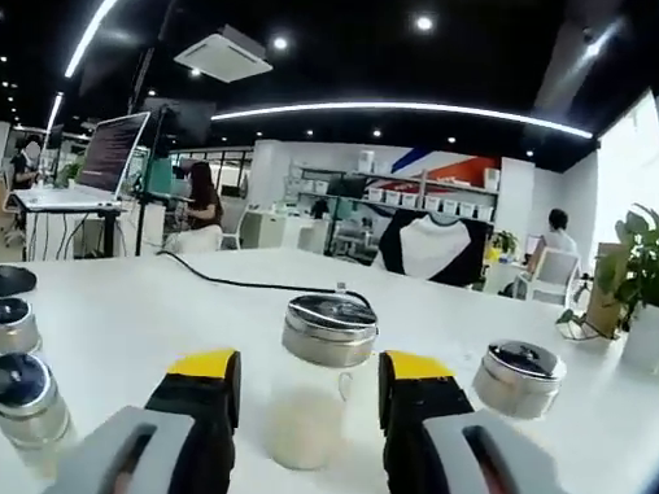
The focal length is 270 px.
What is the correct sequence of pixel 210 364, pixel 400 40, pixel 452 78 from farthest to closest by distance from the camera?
pixel 452 78 > pixel 400 40 > pixel 210 364

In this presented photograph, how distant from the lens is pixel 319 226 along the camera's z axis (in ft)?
13.973

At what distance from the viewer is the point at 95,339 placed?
0.690 ft

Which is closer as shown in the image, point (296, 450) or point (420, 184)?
point (296, 450)

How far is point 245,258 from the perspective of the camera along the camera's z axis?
78.1 centimetres

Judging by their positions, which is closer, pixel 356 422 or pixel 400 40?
pixel 356 422

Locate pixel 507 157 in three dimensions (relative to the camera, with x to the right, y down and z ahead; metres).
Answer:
(3.315, -1.566, 4.061)

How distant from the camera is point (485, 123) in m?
3.801

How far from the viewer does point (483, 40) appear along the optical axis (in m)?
1.896

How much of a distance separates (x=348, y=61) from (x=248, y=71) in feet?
4.263

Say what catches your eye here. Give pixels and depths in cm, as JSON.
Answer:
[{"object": "seasoning bottle", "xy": [321, 380], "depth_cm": 13.6}, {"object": "white table", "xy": [157, 309], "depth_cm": 33.8}]

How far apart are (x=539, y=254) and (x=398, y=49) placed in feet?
8.635

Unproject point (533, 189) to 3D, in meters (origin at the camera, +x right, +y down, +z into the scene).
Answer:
(3.632, -0.924, 3.767)

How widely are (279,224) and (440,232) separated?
8.496 ft

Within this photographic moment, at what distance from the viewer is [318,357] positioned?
13.4 cm

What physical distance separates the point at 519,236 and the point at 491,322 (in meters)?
4.386

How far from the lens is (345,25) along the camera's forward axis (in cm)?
222.2

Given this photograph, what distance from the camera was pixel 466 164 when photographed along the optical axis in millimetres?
4444
